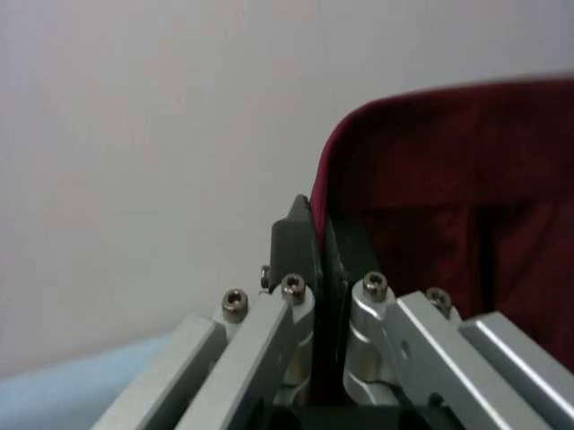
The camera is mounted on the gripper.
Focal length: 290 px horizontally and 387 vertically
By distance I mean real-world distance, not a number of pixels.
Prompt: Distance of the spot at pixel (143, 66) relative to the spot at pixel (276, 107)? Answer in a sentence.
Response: The vector from the spot at pixel (276, 107) to the spot at pixel (143, 66) has a length of 274 mm.

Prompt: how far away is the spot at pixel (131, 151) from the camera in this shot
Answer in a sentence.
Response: The spot at pixel (131, 151) lies at roughly 611 mm from the camera.

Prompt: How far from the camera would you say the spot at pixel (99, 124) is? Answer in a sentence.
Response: The z-distance from the camera to the spot at pixel (99, 124) is 600 mm.

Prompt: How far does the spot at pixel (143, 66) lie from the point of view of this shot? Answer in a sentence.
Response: From the viewpoint of this photo, the spot at pixel (143, 66) is 584 mm away.

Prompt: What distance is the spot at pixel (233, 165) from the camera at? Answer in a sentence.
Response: Along the camera's viewing axis, the spot at pixel (233, 165) is 619 mm out.

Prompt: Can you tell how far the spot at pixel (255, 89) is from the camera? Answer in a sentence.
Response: From where the picture was taken, the spot at pixel (255, 89) is about 594 mm away.

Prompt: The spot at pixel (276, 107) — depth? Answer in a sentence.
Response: By my estimate, the spot at pixel (276, 107) is 599 mm from the camera.

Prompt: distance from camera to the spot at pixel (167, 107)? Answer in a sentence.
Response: The spot at pixel (167, 107) lies at roughly 597 mm from the camera.

